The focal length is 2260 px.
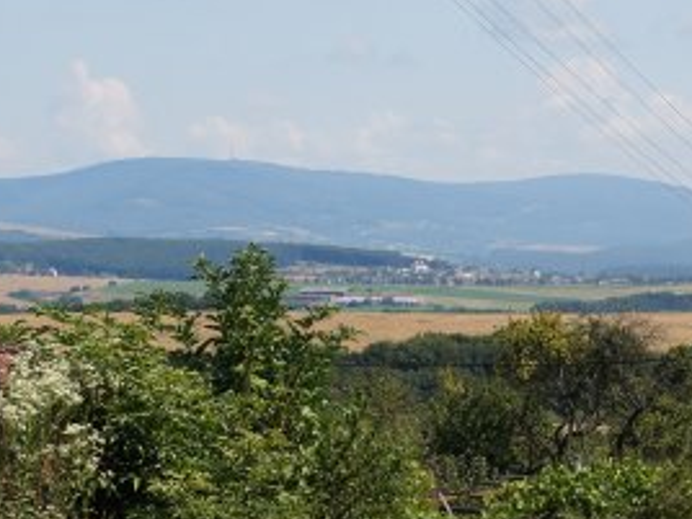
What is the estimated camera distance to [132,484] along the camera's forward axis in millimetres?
14533

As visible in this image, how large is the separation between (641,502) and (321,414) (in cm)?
1545

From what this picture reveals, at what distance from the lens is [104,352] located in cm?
1497

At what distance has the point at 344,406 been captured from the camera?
19471mm

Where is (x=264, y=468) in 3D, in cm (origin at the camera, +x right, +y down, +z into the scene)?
(-55, 142, 1536)

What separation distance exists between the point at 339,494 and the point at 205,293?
238 centimetres

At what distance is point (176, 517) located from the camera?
1419cm

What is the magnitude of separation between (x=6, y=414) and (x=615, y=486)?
2100 cm

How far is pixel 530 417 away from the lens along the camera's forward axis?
215 feet

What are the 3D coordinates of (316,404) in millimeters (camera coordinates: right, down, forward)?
(-252, 1229, 19181)

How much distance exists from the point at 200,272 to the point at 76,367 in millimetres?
4898

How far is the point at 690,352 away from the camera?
74.9 metres

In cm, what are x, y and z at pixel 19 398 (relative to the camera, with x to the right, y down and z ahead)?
(-203, 87, 1408)

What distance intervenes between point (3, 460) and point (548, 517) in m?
21.0

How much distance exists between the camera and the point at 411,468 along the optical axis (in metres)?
19.6

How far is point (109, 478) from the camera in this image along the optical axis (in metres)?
14.4

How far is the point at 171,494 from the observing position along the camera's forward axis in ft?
46.8

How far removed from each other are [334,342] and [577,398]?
53899mm
